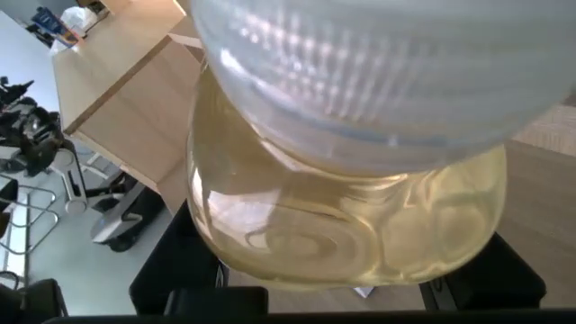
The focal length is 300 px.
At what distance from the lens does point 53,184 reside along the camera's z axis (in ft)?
9.699

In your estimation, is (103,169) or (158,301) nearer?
(158,301)

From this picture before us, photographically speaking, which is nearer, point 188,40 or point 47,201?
point 188,40

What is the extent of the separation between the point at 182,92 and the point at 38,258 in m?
2.513

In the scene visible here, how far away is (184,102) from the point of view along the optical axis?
0.787 metres

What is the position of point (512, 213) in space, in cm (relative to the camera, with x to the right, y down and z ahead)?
(28.9, 6.8, 37.2)

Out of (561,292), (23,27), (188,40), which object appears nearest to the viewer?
(561,292)

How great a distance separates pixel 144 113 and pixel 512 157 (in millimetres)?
763

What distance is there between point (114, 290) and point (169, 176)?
4.454 feet

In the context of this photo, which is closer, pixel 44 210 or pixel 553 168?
pixel 553 168

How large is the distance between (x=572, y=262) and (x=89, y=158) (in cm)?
312.5

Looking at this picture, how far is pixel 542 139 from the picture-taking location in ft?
1.130

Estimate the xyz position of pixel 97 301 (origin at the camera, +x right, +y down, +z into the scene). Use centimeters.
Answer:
(-112.3, 84.2, 173.6)

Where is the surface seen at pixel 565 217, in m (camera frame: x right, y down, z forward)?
(0.330, 0.067, 0.344)

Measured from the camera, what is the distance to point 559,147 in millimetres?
339

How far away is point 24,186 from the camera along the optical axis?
2.964 m

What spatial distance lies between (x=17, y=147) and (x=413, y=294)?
1.712 meters

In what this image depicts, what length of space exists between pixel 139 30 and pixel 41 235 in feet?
8.329

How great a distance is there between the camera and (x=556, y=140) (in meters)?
0.334

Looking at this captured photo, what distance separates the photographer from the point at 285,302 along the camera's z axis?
0.441 metres

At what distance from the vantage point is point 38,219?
2.725m

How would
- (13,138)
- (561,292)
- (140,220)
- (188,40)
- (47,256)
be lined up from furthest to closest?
(47,256) → (140,220) → (13,138) → (188,40) → (561,292)

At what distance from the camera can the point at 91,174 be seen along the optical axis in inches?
98.89
